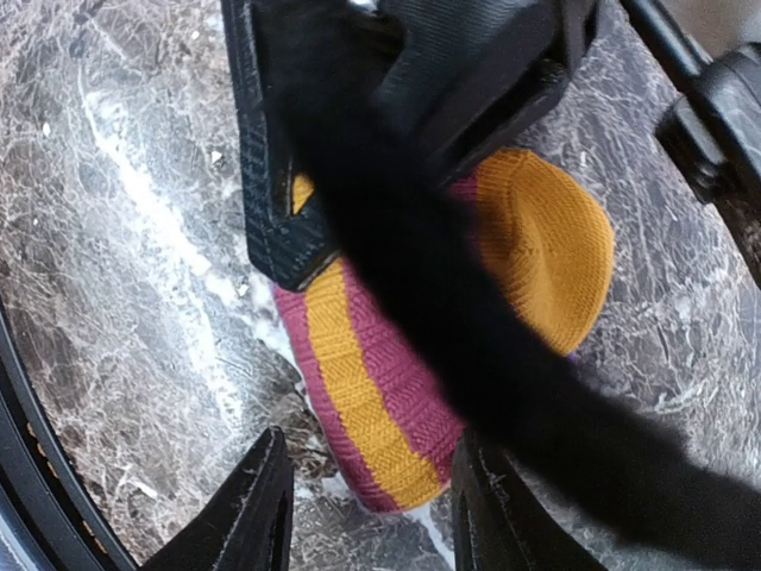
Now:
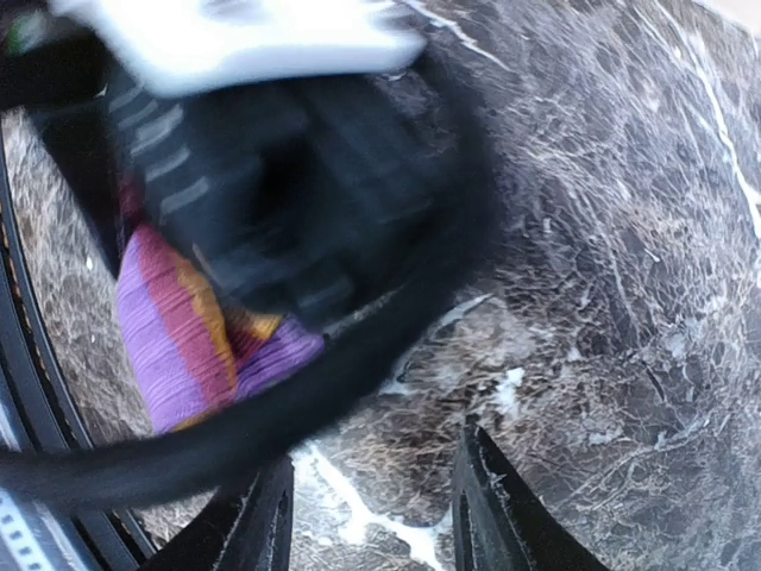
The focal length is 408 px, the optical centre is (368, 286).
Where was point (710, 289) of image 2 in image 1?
[715, 260]
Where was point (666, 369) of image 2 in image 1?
[673, 329]
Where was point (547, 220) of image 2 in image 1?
[583, 154]
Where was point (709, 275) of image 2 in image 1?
[715, 246]
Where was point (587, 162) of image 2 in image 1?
[623, 109]
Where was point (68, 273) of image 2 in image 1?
[18, 139]
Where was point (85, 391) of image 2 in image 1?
[16, 289]
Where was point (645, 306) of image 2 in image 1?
[661, 261]
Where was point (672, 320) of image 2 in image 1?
[682, 281]
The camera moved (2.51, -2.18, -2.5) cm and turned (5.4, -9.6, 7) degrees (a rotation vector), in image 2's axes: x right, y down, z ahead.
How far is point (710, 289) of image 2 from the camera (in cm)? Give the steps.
Match in image 1: (715, 260)
Lens distortion: too large to triangulate
Depth by eye ≈ 13.7 cm
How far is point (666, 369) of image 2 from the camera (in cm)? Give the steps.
Match in image 1: (673, 329)
Lens distortion: too large to triangulate
Depth by eye ≈ 13.7 cm
